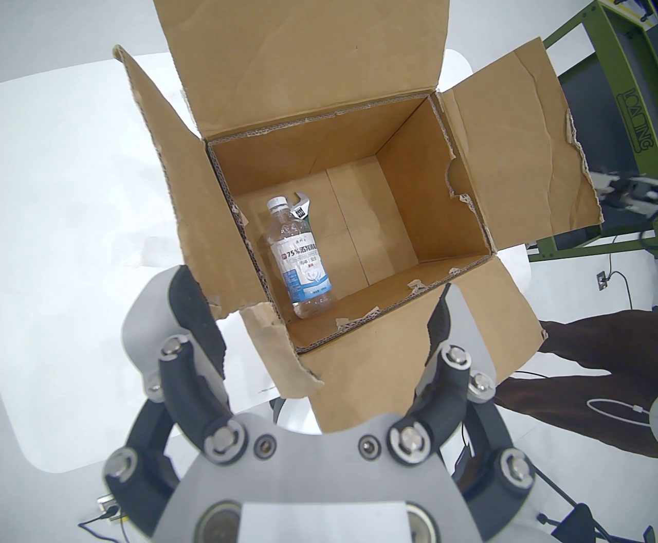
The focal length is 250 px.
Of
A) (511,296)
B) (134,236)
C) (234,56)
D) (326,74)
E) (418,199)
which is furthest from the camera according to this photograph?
(418,199)

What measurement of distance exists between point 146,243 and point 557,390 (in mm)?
1099

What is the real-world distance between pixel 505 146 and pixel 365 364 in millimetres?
299

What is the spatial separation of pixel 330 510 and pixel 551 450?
7.365ft

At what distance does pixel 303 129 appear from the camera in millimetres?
281

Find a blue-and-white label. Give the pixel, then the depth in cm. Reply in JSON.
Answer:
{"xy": [300, 257], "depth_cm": 34.8}

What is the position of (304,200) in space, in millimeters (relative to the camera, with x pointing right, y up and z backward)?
(-25, 123, -413)

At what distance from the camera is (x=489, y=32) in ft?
4.923

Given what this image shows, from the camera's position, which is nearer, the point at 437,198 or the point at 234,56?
the point at 234,56

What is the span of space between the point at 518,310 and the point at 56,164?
2.155 feet

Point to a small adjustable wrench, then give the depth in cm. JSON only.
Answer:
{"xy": [300, 208], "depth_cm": 41.0}

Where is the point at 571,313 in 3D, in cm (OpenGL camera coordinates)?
(161.4, -25.7, -146.5)

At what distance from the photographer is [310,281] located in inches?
13.77

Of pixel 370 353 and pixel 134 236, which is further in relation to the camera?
pixel 134 236

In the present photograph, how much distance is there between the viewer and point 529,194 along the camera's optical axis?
10.73 inches

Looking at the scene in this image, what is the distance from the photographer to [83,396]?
0.320 metres

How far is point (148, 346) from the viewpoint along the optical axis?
7.9 centimetres

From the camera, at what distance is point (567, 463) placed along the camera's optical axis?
1389 mm

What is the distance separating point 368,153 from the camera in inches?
17.36
